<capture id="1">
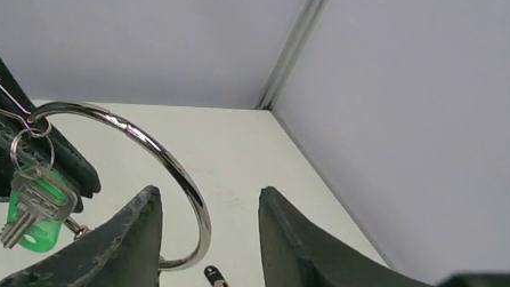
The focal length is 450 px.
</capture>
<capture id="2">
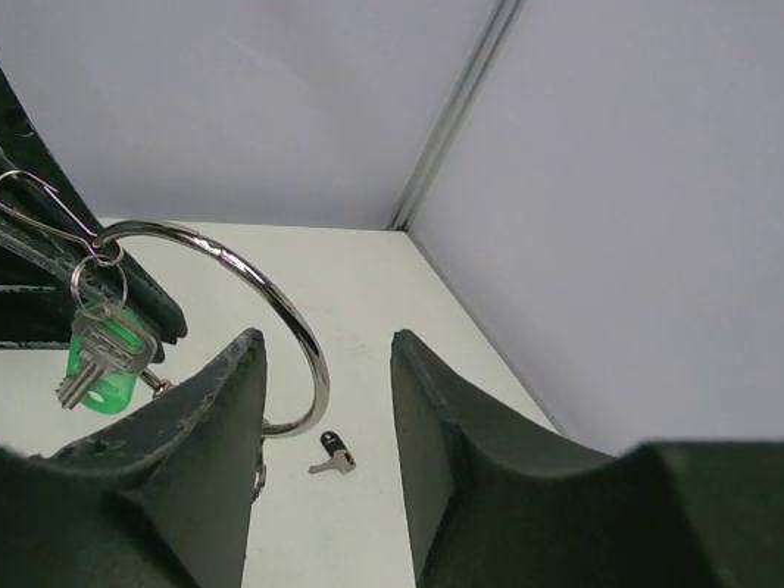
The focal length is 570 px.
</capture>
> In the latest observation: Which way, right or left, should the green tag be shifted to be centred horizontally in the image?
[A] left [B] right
B
